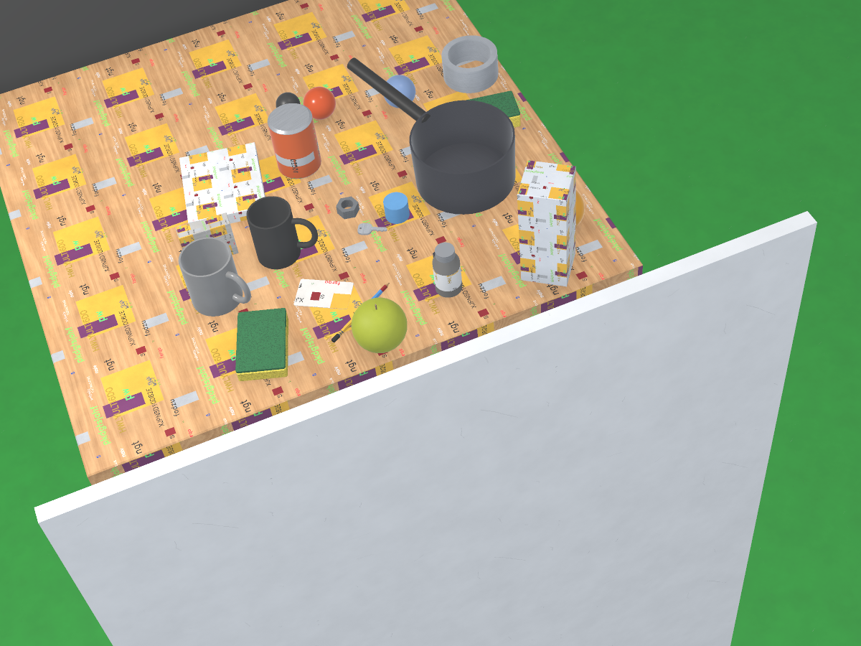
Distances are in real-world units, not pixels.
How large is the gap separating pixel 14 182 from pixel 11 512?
88.6 cm

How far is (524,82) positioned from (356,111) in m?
1.336

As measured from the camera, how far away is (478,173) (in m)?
2.125

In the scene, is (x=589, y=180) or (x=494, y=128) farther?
(x=589, y=180)

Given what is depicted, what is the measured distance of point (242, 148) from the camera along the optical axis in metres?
2.301

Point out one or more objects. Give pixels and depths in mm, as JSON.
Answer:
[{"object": "box", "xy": [222, 182], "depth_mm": 2255}, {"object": "key", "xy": [369, 229], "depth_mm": 2188}]

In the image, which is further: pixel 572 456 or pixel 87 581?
pixel 572 456

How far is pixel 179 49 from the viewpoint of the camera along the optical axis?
8.254 feet

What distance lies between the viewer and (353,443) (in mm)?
1497

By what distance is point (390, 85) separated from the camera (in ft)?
7.369

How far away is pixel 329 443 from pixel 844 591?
152.4cm

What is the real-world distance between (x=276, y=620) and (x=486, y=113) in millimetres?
933

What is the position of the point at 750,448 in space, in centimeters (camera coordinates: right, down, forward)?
(44.6, 17.5, 188.4)

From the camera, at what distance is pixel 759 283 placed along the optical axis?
5.209ft

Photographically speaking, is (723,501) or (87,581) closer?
(87,581)

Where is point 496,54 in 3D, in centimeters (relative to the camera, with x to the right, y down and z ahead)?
(11.4, -46.7, 236.0)

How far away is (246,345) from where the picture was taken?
203.0 cm

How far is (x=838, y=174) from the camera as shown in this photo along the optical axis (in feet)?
10.885
